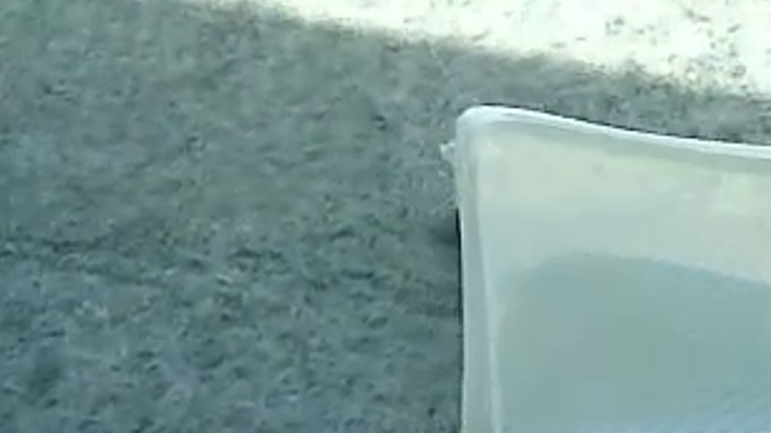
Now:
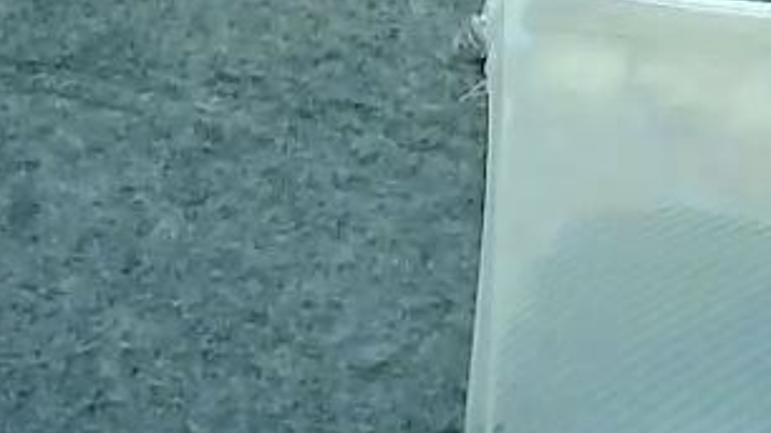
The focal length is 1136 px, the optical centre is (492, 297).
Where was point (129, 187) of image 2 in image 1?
[149, 353]
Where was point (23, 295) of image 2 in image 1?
out of view
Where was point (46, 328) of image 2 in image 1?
out of view
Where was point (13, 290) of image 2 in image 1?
out of view
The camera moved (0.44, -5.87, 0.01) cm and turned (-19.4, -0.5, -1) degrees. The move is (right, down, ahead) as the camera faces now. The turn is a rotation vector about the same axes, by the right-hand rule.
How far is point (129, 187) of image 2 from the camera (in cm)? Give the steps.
Match in image 1: (149, 353)
Lens distortion: small
Without the rotation = (149, 353) rotated by (19.4, 0.5, 1) degrees = (148, -47)
Disparity in y = -47 - 187 = -234 px
Pixels from centre = -47 - 297 = -344 px
Depth = (focal length · move down - pixels from centre · move ahead) / disparity = (1136 · (-5.87) - (-344) · 0.01) / (-234) = (-6668.32 - (-3.44)) / (-234) = -6664.88 / (-234) = 28.5 cm
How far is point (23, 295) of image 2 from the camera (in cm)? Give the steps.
Match in image 1: out of view, so can't triangulate
Estimated depth ≈ 28.3 cm
